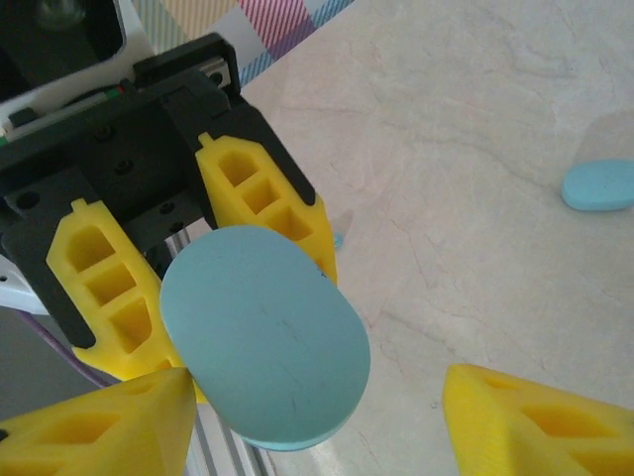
The gripper needs to line up with the case; what side-to-side move does that take? Reply in plain English.
The side offset from the fingertips to the case works out to 13 mm to the left.

